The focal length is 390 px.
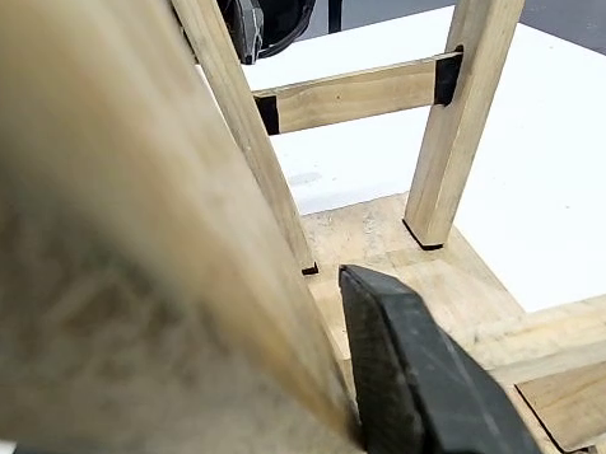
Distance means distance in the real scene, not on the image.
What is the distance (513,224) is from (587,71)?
0.308 m

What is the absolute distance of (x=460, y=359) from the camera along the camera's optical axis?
0.061 metres

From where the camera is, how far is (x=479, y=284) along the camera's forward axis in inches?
10.98

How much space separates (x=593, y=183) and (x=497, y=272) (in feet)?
0.458

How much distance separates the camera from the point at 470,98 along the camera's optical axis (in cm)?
23.9

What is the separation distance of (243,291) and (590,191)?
0.374 metres

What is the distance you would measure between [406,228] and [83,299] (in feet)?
1.016

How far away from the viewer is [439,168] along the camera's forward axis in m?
0.268

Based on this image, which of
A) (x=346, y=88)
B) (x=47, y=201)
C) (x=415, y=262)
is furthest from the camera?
(x=415, y=262)

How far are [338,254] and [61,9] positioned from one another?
279 millimetres

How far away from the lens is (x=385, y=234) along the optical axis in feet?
1.070

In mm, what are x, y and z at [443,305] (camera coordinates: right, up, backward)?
(96, -54, -268)

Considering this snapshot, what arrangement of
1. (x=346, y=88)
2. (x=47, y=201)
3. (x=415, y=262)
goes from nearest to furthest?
(x=47, y=201) < (x=346, y=88) < (x=415, y=262)

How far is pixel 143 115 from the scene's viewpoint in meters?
0.053

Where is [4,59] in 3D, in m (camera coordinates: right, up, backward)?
(-0.027, 0.015, -0.035)

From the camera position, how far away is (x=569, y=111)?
436 millimetres

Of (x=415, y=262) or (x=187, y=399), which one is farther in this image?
(x=415, y=262)

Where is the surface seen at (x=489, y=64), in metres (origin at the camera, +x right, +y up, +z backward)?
(0.103, 0.090, -0.230)

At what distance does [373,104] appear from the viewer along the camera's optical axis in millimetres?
235

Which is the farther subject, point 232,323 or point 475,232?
point 475,232

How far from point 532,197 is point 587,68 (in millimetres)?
280

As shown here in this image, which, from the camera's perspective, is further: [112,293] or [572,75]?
[572,75]

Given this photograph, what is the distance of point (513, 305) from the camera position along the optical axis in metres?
0.261
